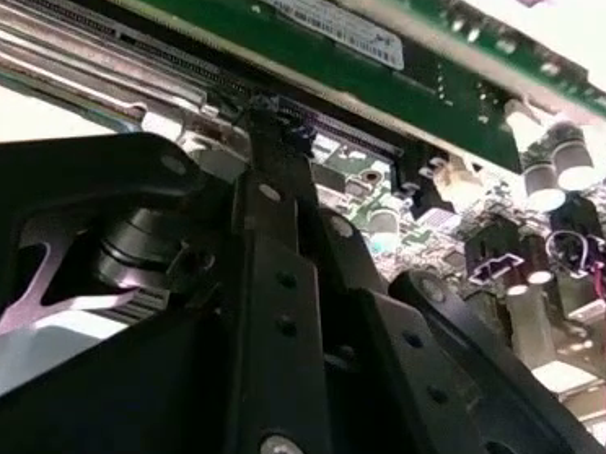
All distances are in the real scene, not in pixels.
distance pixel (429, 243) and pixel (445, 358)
3.9 inches
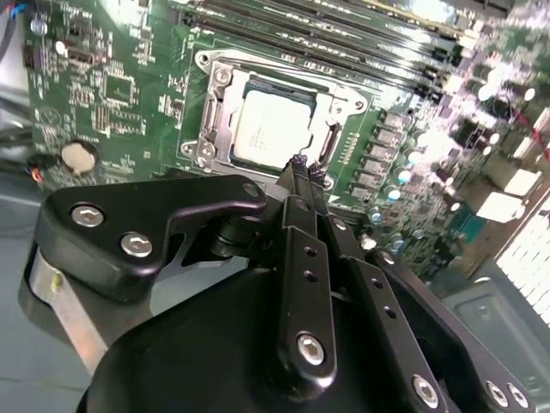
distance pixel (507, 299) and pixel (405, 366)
7.2 inches
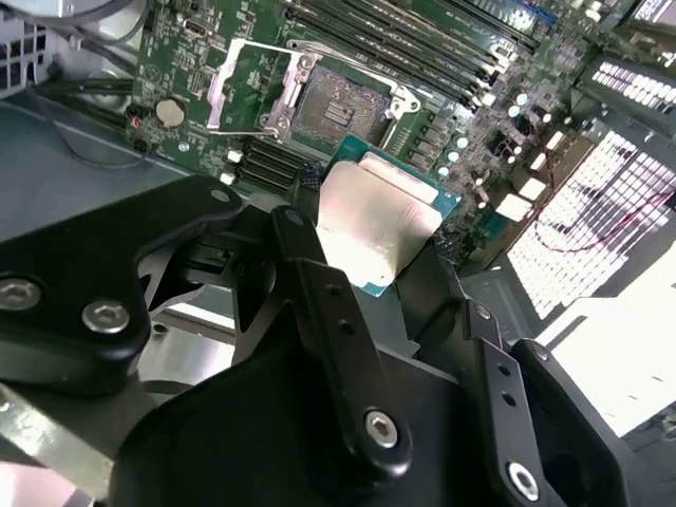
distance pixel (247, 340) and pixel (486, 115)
10.8 inches
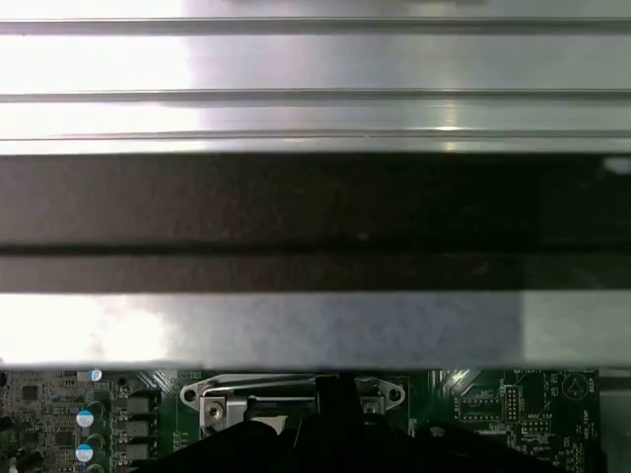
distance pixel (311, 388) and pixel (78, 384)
4.2 inches
